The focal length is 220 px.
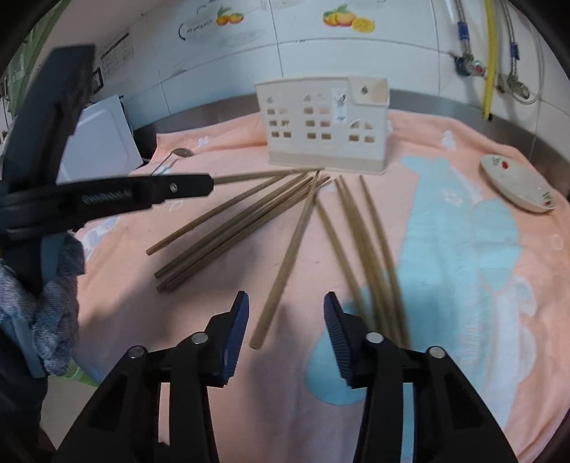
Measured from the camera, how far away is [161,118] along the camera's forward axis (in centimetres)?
47.9

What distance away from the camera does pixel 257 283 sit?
186 millimetres

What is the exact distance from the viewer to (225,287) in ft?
0.614

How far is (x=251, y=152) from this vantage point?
407 millimetres

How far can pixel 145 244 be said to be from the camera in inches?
9.82

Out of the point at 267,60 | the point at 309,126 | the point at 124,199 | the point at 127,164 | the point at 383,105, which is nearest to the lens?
the point at 124,199

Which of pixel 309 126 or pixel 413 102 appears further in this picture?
pixel 413 102

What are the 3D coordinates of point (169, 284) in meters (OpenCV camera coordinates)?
(-0.116, 0.042, 0.196)

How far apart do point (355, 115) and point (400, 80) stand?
0.214 m

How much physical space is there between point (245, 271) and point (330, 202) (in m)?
0.131

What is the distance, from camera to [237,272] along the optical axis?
197mm

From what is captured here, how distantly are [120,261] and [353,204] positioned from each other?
30.4 centimetres

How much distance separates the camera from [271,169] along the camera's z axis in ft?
1.117

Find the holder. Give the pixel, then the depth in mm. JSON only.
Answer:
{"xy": [324, 125], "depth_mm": 268}

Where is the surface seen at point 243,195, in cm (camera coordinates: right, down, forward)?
(-5.6, -6.4, 29.2)

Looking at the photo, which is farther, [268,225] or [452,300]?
[268,225]

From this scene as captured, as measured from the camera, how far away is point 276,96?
0.263 metres

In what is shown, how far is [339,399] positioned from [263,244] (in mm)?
157

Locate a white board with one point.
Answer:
[103,142]
